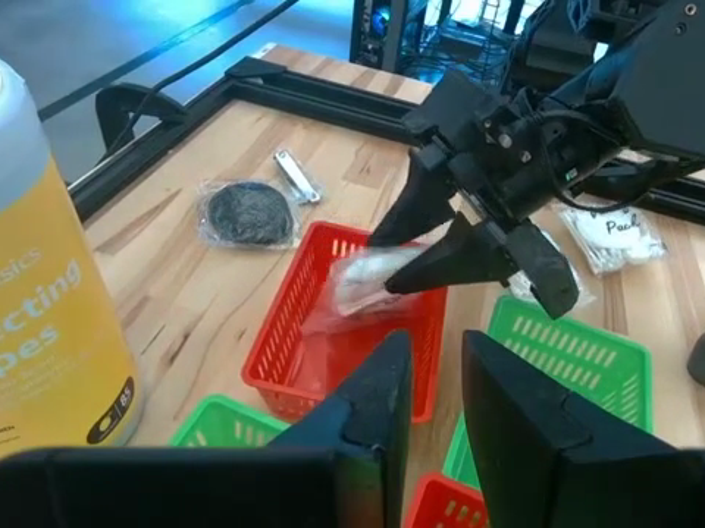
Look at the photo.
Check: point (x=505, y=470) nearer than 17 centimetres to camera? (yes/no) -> yes
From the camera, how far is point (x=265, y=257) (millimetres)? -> From where the picture was taken, point (x=265, y=257) is about 434 millimetres away.
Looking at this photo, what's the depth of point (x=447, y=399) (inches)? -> In camera coordinates, point (x=447, y=399) has a depth of 13.6 inches.
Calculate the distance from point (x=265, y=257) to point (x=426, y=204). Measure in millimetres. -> distance from point (x=265, y=257) to point (x=426, y=204) is roughly 172 millimetres
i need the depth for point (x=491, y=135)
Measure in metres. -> Point (x=491, y=135) sits 0.243 metres from the camera.
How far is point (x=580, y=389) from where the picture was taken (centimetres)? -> Relative to the camera, point (x=580, y=389) sits at a depth of 35.0 centimetres.
